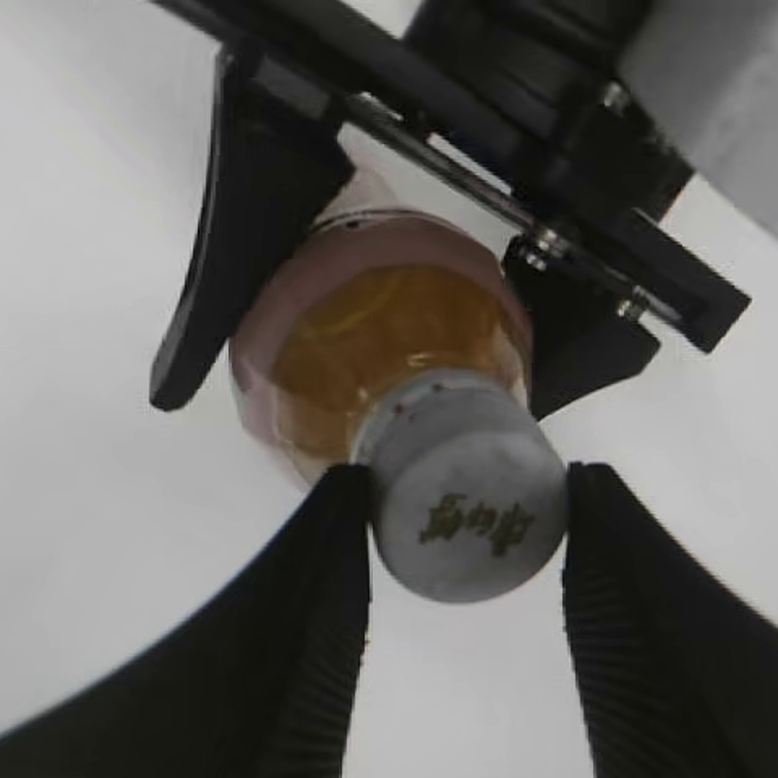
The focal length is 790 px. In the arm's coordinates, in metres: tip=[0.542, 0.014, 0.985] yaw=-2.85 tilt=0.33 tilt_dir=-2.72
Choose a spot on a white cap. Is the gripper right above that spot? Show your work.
White cap: at (467, 504)
Spot straight below the gripper: (470, 526)
Error right in the image ≈ -0.003 m
Error up in the image ≈ 0.008 m
Image right, in the arm's axes = (cos(yaw), sin(yaw)) = (cos(-2.85), sin(-2.85)) = (-0.958, -0.287)
Image up, in the arm's axes = (-sin(yaw), cos(yaw)) = (0.287, -0.958)
Move = error right × image right + error up × image up = -0.003 × (-0.958, -0.287) + 0.008 × (0.287, -0.958) = (0.005, -0.007) m
Target = tip + move = (0.542, 0.014) + (0.005, -0.007) = (0.547, 0.007) m
Length of the move = √(0.005² + (-0.007)²) = 0.009 m
Lined up (within 0.02 m)? 0.009 < 0.02, so yes
